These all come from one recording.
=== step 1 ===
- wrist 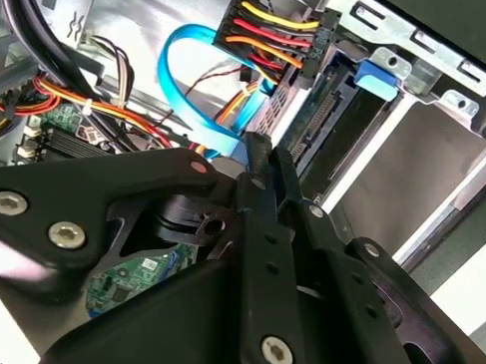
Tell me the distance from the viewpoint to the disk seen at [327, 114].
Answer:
6.7 inches.
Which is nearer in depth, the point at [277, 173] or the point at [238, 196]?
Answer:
The point at [238, 196].
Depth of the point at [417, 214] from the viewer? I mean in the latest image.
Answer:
8.1 inches.
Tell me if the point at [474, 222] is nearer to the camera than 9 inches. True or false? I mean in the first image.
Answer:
True.
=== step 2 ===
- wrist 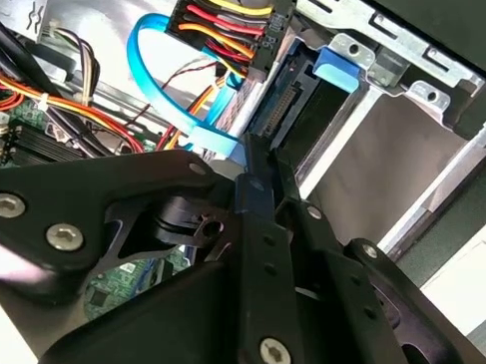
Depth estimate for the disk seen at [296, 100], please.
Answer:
6.1 inches.
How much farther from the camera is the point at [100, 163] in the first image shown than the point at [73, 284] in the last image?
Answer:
1.0 inches.
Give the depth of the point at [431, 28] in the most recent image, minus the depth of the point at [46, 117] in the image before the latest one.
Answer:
-7.3 inches.
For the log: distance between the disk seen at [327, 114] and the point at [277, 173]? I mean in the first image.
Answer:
1.9 inches.
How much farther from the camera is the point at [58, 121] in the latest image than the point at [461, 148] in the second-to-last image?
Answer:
1.5 inches.
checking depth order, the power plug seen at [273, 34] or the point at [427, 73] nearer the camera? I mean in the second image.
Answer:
The power plug seen at [273, 34].
